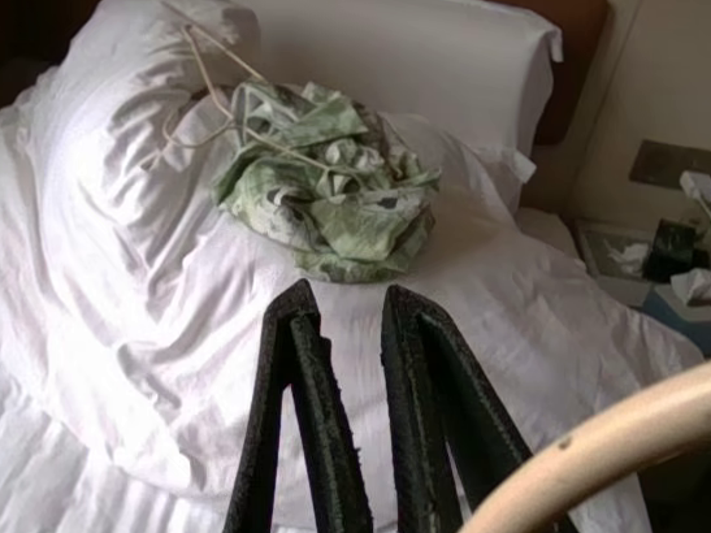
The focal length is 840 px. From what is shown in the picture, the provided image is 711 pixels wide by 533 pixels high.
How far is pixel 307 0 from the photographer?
55.58 inches

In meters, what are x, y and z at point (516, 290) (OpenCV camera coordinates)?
(0.197, 0.032, 1.055)

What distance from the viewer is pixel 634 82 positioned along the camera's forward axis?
166.7 centimetres

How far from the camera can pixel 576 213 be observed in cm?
182.0

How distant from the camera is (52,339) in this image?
40.91 inches

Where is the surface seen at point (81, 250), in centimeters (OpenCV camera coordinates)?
(-33.2, -1.9, 100.0)

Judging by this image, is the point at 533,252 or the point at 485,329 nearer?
the point at 485,329

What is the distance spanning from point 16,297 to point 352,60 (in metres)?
0.691

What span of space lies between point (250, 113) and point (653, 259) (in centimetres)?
98.9

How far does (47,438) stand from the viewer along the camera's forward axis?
1.020 metres

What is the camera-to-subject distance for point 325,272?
3.119ft

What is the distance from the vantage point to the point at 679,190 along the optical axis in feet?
5.831

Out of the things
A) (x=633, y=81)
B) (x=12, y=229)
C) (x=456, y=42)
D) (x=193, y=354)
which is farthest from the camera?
(x=633, y=81)

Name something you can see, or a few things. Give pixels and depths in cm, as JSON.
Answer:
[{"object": "bunched white duvet", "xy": [111, 263], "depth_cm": 97.3}, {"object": "pale green patterned garment", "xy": [326, 185], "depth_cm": 96.1}]

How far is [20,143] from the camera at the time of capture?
1.183m

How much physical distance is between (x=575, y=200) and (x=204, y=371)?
1096mm

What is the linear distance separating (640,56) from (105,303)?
1131 mm

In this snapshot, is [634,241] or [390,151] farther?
[634,241]
